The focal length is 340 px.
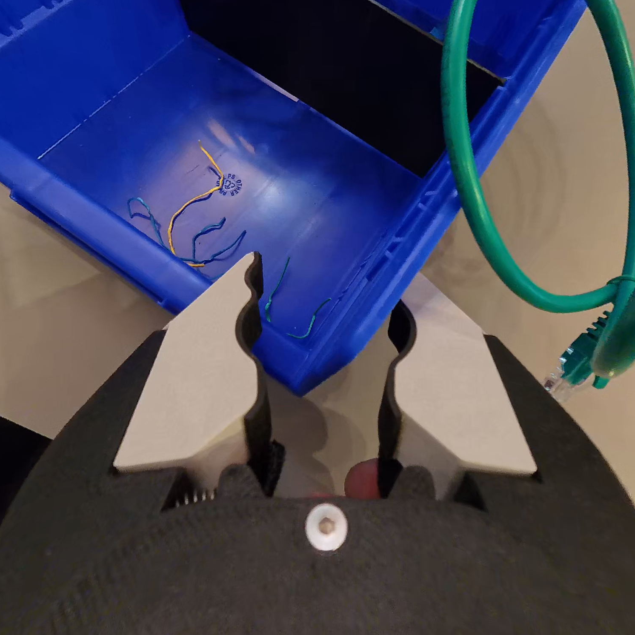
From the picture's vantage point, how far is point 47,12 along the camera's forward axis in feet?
0.51

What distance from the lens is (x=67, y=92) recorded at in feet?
0.59

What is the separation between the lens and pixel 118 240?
13.5 cm

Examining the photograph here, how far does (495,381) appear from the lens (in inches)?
3.09

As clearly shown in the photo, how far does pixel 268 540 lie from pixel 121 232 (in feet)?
0.42

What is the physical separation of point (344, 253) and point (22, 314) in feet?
0.55

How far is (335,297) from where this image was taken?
0.19 metres

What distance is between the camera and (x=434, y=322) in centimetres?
9.6

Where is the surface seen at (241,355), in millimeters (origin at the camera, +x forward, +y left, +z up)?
(85, 18, -9)

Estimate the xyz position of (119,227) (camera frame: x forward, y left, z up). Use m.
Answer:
(0.136, 0.079, 0.037)

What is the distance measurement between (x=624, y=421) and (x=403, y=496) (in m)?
0.20

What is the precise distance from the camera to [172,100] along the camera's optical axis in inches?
8.02

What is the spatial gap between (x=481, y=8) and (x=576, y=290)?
189mm

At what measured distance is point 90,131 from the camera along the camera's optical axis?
0.640 ft

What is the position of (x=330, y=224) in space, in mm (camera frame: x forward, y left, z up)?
(195, -8, 55)

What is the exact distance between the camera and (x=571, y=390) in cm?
17.0

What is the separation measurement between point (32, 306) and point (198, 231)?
8.9cm

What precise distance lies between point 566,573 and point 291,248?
0.17 m
